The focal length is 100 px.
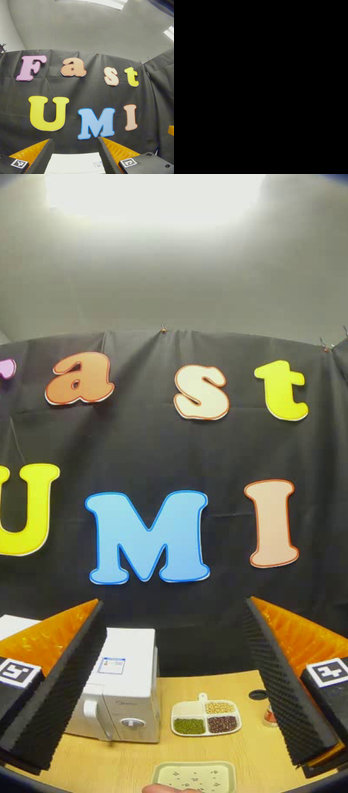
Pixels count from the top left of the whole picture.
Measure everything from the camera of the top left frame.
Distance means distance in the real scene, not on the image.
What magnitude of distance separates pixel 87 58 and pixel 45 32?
66.14 inches

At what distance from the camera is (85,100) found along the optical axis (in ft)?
2.80

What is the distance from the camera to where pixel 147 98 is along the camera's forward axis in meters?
1.03

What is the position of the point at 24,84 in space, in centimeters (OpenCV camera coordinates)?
(-56.9, -4.0, 75.2)

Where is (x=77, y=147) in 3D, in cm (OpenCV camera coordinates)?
(-6.1, 58.2, 65.5)

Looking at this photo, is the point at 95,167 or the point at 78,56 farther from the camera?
the point at 78,56

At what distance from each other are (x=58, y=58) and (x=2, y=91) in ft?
2.34

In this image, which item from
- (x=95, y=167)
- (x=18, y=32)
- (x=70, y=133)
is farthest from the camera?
(x=18, y=32)

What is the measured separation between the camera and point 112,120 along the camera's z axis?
83.6 centimetres

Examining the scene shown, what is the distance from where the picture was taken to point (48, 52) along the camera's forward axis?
40.05 inches

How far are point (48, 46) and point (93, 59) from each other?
1.85m

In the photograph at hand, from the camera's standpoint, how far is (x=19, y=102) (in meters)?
0.66

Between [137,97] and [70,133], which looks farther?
[137,97]

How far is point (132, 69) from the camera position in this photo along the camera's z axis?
1.21 meters

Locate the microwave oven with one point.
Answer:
[74, 172]

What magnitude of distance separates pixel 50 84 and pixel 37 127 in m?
0.44

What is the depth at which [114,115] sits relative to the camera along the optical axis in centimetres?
87.2

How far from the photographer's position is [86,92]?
892 mm
